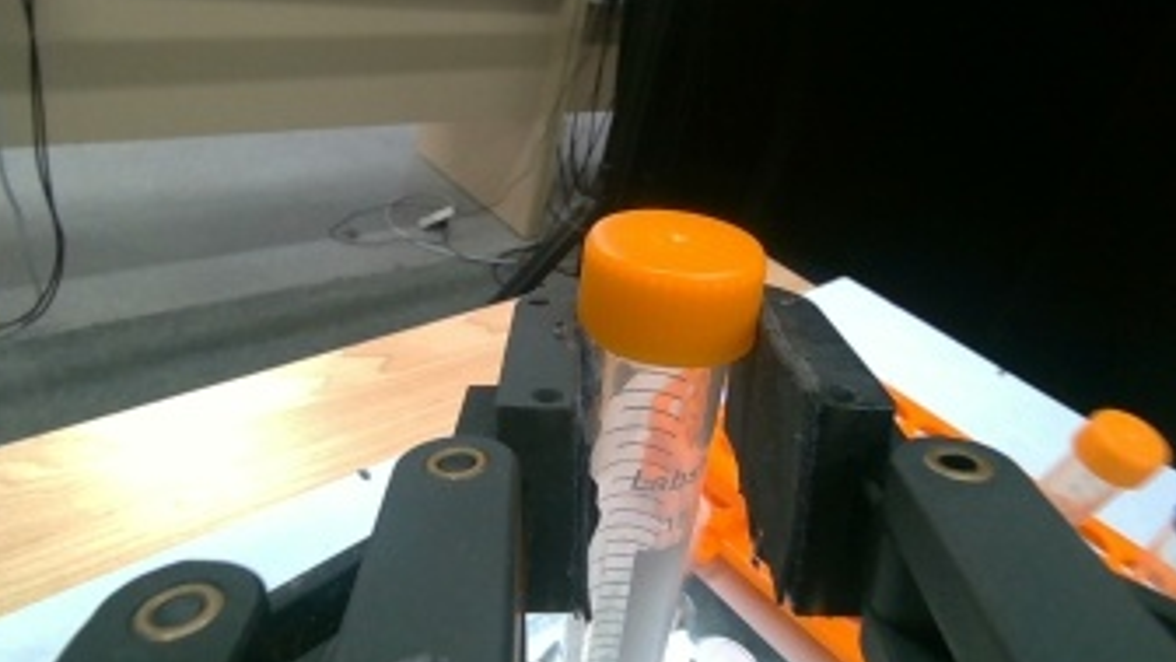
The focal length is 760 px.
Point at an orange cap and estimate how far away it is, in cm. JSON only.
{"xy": [1125, 453], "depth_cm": 21.0}
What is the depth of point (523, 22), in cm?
161.7
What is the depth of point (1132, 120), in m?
0.92
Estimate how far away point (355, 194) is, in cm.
200.9
